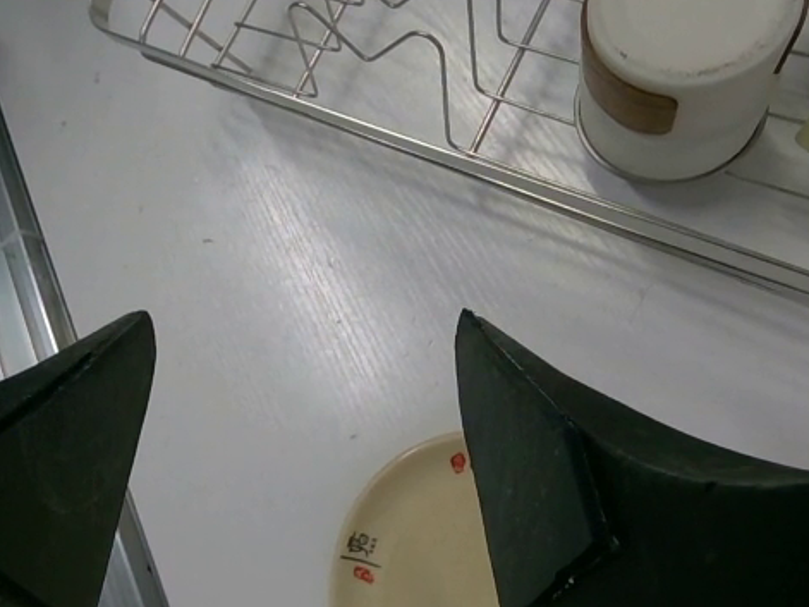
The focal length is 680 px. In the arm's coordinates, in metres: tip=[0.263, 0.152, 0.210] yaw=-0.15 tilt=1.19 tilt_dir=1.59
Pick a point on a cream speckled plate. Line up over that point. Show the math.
Cream speckled plate: at (413, 588)
Going straight down, the gripper lands at: (477, 389)
Offset right in the picture ~ -0.034 m
Offset up in the picture ~ -0.091 m
Picture right, in the arm's axes = (cos(yaw), sin(yaw)) = (cos(-0.15), sin(-0.15)) = (0.989, -0.149)
Picture up, in the arm's axes = (-sin(yaw), cos(yaw)) = (0.149, 0.989)
Move = offset right * picture right + offset up * picture up = -0.034 * (0.989, -0.149) + (-0.091) * (0.149, 0.989) = (-0.047, -0.085) m
Target = tip + move = (0.263, 0.152) + (-0.047, -0.085) = (0.216, 0.067) m
Length of the move = sqrt((-0.047)**2 + (-0.085)**2) = 0.097 m
Already lined up (within 0.02 m)? 0.097 >= 0.02, so no
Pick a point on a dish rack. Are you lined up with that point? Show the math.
Dish rack: at (402, 12)
Going straight down, the gripper lands at: (477, 389)
Offset right in the picture ~ -0.029 m
Offset up in the picture ~ 0.214 m
Picture right, in the arm's axes = (cos(yaw), sin(yaw)) = (cos(-0.15), sin(-0.15)) = (0.989, -0.149)
Picture up, in the arm's axes = (-sin(yaw), cos(yaw)) = (0.149, 0.989)
Move = offset right * picture right + offset up * picture up = -0.029 * (0.989, -0.149) + 0.214 * (0.149, 0.989) = (0.003, 0.216) m
Target = tip + move = (0.263, 0.152) + (0.003, 0.216) = (0.266, 0.368) m
Length of the move = sqrt(0.003**2 + 0.216**2) = 0.216 m
Lined up (within 0.02 m)? 0.216 >= 0.02, so no
